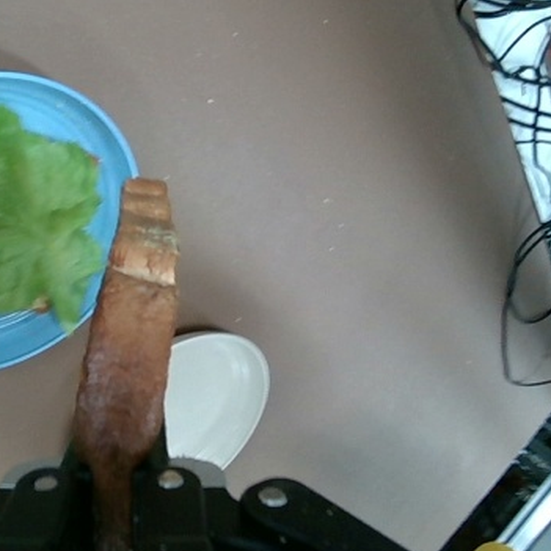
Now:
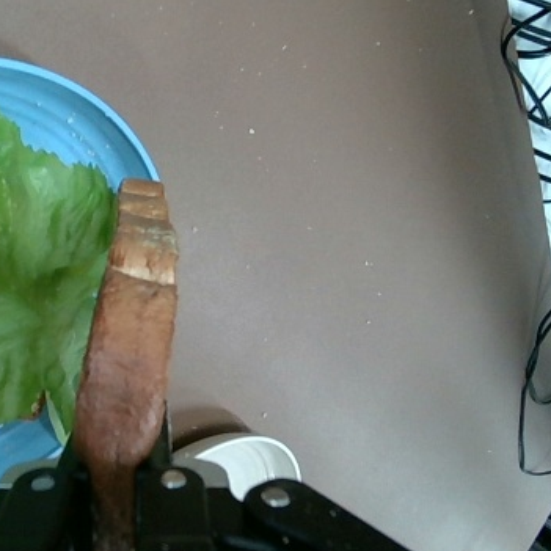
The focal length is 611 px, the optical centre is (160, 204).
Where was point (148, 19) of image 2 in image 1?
[118, 25]
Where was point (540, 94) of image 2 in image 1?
[505, 47]
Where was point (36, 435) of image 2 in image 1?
[45, 326]
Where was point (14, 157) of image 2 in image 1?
[17, 137]
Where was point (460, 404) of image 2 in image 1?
[434, 319]
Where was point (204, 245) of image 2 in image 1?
[176, 189]
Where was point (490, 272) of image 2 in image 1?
[458, 206]
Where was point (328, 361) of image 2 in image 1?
[295, 279]
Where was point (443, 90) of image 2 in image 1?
[394, 53]
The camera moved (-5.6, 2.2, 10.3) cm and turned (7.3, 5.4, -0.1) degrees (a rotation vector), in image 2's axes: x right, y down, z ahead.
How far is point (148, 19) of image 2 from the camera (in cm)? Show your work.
Same point in image 1: (118, 25)
Lens distortion: small
With the camera's turn undone = (118, 25) rotated by (-7.3, -5.4, 0.1) degrees = (62, 105)
Parallax in x = 62 - 148 = -86 px
Pixels from centre = 62 - 160 = -98 px
Depth = (focal length · move right - pixels from centre · move ahead) / parallax = (611 · (-5.6) - (-98) · 10.3) / (-86) = (-3421.6 - (-1009.4)) / (-86) = -2412.2 / (-86) = 28.0 cm
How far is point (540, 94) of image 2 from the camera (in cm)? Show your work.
Same point in image 1: (505, 47)
Lens distortion: small
With the camera's turn undone = (505, 47) rotated by (-7.3, -5.4, 0.1) degrees = (426, 134)
Parallax in x = 426 - 540 = -114 px
Pixels from centre = 426 - 160 = 266 px
Depth = (focal length · move right - pixels from centre · move ahead) / parallax = (611 · (-5.6) - 266 · 10.3) / (-114) = (-3421.6 - 2739.8) / (-114) = -6161.4 / (-114) = 54.0 cm
